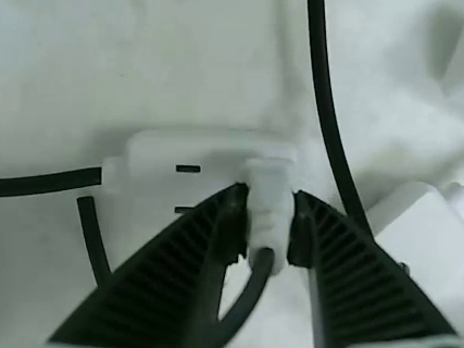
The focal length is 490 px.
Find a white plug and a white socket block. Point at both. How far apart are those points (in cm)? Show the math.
White plug: pixel (267, 184), depth ≈ 13.4 cm
White socket block: pixel (166, 162), depth ≈ 15.0 cm
Offset in the image plane ≈ 3.1 cm
Depth offset = 15.0 - 13.4 = 1.6 cm
Total distance = √(offset in the image plane² + depth offset²) = √(3.1² + 1.6²) = 3.5 cm
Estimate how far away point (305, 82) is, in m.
0.16
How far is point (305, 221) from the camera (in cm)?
12.2
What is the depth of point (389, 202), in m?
0.15
